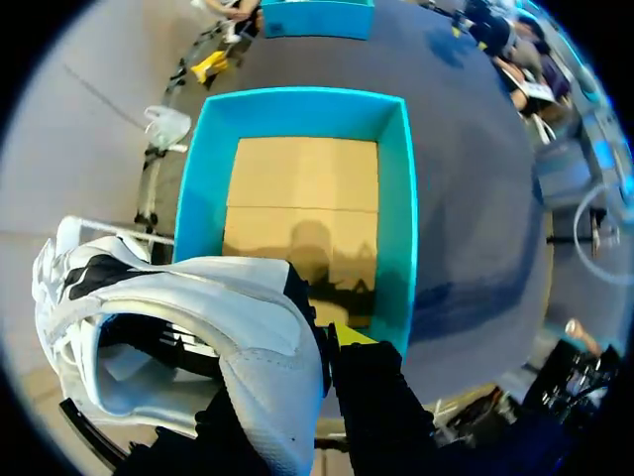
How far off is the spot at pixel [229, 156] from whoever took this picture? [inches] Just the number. 13.5
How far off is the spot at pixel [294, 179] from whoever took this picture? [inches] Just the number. 14.4
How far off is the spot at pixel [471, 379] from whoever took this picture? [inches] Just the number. 13.8
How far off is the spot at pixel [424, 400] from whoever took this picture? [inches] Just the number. 13.8
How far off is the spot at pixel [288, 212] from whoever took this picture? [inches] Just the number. 14.3
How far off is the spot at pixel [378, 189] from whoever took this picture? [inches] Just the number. 14.3
